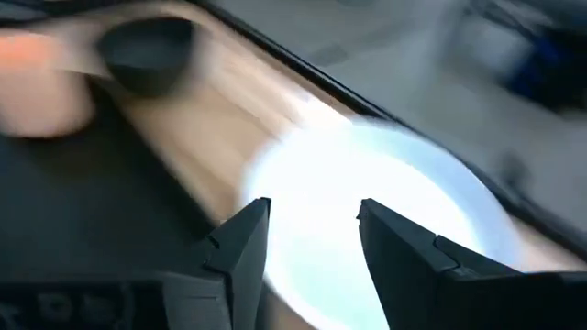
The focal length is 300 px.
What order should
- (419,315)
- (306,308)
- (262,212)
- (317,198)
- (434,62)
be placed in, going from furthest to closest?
(434,62)
(317,198)
(306,308)
(262,212)
(419,315)

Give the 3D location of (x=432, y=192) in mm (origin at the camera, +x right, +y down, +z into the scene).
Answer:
(164, 31, 351)

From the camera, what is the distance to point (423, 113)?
6.387ft

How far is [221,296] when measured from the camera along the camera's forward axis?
5.3cm

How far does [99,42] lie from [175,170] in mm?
231

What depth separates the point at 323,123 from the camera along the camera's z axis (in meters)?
0.414

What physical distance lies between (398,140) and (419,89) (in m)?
1.991

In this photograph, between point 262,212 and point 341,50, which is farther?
point 341,50

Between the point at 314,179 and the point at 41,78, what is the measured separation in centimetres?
30.9

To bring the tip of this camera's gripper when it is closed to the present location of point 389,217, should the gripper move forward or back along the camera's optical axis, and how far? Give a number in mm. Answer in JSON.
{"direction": "back", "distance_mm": 21}

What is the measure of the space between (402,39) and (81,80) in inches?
107.33

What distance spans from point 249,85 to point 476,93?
223.5 centimetres

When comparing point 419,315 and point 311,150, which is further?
point 311,150

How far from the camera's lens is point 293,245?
290 millimetres

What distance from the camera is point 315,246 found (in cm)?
29.2

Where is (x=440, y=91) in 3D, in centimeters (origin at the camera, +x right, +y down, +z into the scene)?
(106.5, -54.1, 214.2)

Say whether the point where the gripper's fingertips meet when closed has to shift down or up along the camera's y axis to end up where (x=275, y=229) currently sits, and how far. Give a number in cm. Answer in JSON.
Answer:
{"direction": "down", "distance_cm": 4.5}

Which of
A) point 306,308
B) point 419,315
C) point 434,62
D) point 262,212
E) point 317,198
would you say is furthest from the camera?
point 434,62

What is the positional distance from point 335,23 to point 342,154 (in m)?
2.739

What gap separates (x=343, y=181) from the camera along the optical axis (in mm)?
349

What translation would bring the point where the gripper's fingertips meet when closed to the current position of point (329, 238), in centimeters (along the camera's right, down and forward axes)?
(2.6, 5.4, 18.9)

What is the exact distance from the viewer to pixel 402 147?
36.9 centimetres

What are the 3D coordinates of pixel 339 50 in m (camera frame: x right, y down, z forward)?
(0.377, -0.935, 2.413)

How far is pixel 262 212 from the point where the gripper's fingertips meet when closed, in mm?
27

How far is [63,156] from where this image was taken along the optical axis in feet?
1.093

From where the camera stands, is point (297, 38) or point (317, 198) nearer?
point (317, 198)

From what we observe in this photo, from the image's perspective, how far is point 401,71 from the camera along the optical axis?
2284mm
